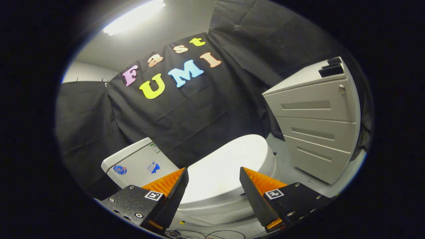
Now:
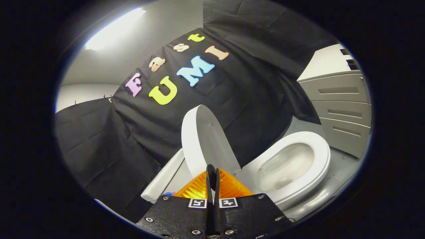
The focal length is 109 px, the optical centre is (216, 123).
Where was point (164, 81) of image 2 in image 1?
[156, 78]
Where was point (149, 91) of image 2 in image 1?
[141, 84]
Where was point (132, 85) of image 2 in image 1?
[128, 75]
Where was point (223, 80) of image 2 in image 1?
[207, 86]
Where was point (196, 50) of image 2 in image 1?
[192, 54]
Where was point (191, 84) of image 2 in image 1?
[178, 85]
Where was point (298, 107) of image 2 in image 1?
[274, 124]
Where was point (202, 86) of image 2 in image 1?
[187, 88]
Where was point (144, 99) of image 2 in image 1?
[134, 90]
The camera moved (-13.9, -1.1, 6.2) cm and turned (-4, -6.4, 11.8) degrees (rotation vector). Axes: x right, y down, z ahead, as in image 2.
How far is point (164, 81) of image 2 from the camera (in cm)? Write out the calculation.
Same point in image 1: (156, 78)
Lens distortion: too large to triangulate
Depth ≈ 101.5 cm
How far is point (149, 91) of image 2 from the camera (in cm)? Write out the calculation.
Same point in image 1: (141, 84)
Lens distortion: too large to triangulate
Depth ≈ 100.5 cm
